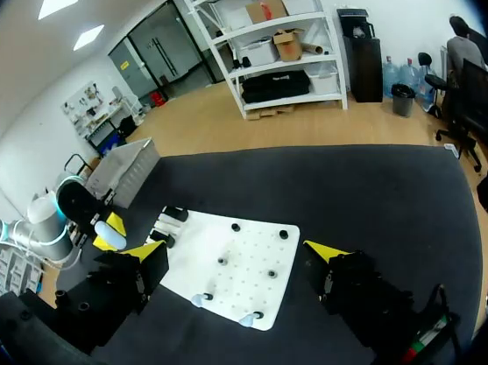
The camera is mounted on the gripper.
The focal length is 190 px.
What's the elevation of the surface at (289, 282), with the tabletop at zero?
0mm

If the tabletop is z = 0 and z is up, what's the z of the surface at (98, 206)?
136mm

